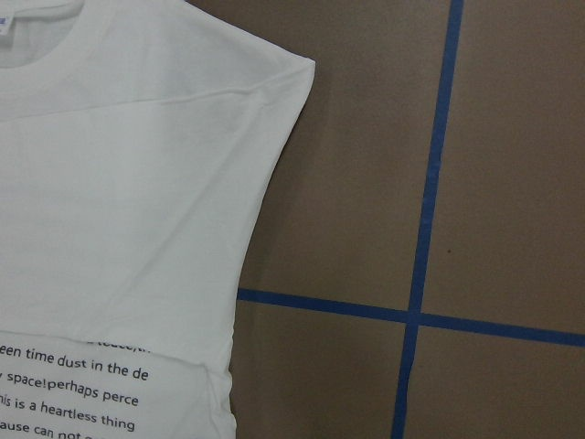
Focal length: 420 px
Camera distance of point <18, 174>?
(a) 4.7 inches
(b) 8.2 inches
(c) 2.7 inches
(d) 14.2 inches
(d)
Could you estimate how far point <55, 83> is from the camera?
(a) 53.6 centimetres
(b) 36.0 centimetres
(b)
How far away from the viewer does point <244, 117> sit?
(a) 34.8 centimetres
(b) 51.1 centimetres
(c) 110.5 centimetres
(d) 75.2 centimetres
(a)
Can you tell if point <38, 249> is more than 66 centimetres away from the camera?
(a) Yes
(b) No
(b)
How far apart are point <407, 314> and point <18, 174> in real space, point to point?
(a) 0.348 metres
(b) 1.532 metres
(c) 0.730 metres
(a)
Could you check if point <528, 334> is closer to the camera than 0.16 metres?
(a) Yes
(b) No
(b)
